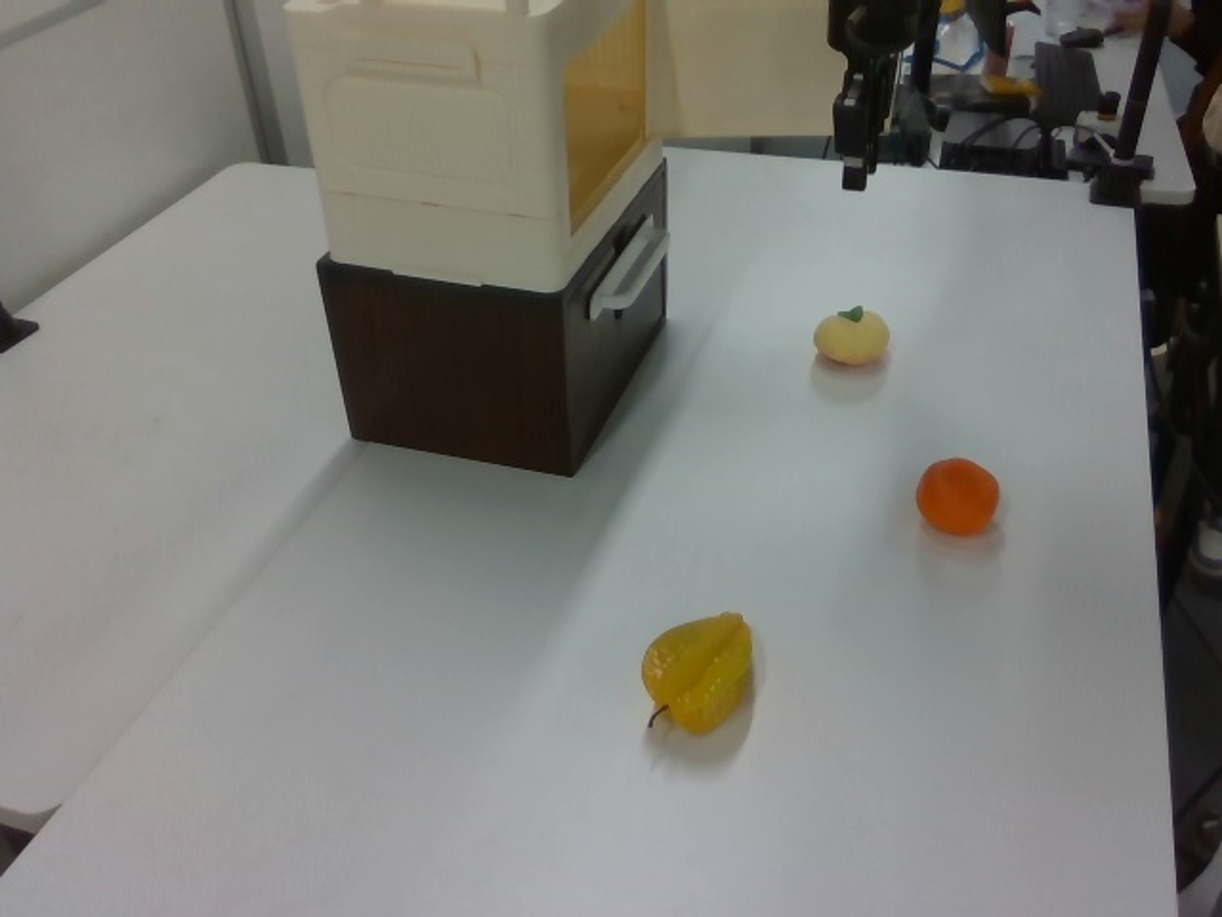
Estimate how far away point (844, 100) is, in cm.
99.4
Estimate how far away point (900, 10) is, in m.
0.970
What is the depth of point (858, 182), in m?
1.068
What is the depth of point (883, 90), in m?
1.020
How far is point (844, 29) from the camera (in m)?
0.989
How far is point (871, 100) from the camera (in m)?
1.023
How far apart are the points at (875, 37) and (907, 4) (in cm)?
3.6
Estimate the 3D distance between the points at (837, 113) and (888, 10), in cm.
9.1
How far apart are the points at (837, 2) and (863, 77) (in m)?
0.066
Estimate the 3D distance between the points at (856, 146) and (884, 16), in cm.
11.1
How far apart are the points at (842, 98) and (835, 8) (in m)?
0.076
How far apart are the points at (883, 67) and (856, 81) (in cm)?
4.6
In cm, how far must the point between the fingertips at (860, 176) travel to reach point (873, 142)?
3.4
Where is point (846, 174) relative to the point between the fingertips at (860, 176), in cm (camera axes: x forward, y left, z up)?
-3.2, 1.9, -0.6
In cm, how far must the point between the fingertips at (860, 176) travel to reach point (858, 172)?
3.9
